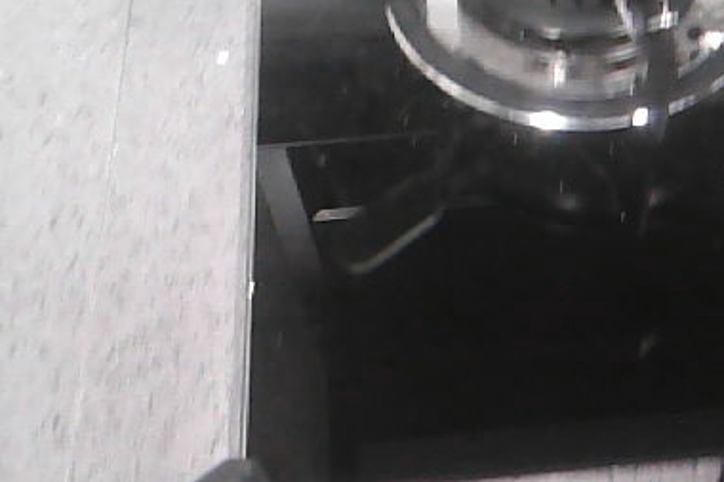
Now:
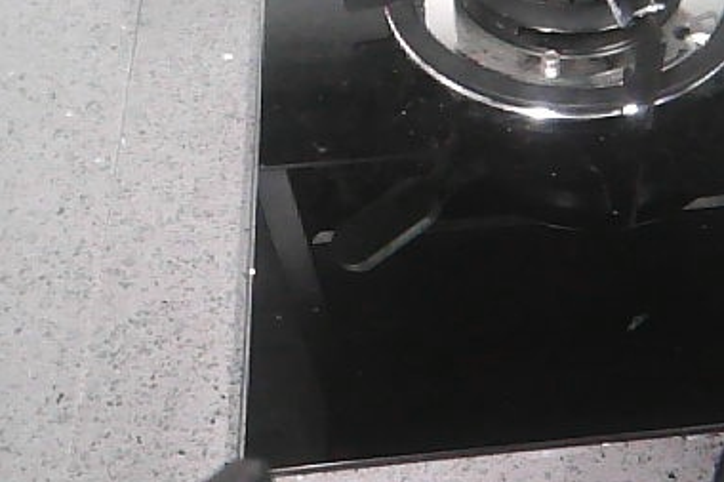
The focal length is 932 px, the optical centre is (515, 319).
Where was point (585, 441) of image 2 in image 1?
[594, 464]
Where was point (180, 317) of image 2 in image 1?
[177, 336]
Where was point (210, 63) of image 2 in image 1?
[205, 65]
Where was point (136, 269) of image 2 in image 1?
[132, 286]
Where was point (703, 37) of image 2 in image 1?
[718, 38]
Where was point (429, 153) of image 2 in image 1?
[432, 161]
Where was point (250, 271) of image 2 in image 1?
[249, 285]
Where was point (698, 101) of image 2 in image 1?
[712, 108]
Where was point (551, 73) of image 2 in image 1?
[559, 75]
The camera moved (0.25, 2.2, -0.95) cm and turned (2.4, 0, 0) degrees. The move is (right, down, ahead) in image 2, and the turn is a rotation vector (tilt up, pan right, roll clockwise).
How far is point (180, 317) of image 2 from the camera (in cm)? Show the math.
Same point in image 1: (177, 336)
Lens distortion: small
With the camera's turn undone = (177, 336) rotated by (-2.4, 0, 0) degrees = (176, 375)
Shift in y = 375 - 317 = 58 px
Pixels from centre = 375 - 319 = 56 px
Depth = (focal length × move down - pixels from centre × move ahead) / shift = (932 × 2.2 - 56 × (-0.95)) / 58 = (2050.4 - (-53.2)) / 58 = 2103.6 / 58 = 36.3 cm
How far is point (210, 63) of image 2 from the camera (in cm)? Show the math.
Same point in image 1: (205, 65)
Lens distortion: small
With the camera's turn undone = (205, 65) rotated by (-2.4, 0, 0) degrees = (208, 106)
Shift in y = 106 - 63 = 43 px
Pixels from centre = 106 - 319 = -213 px
Depth = (focal length × move down - pixels from centre × move ahead) / shift = (932 × 2.2 - (-213) × (-0.95)) / 43 = (2050.4 - 202.35) / 43 = 1848.05 / 43 = 43.0 cm
